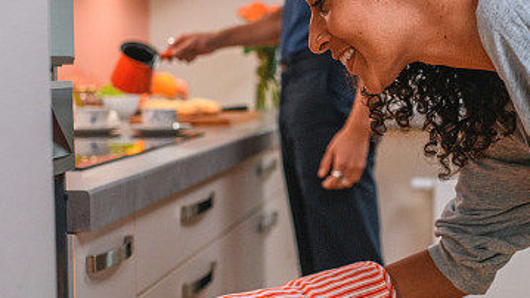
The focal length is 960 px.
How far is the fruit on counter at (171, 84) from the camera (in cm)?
294.7
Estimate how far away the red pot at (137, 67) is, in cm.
218.9
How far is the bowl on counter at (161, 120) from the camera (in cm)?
231.6
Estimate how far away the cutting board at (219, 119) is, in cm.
283.8
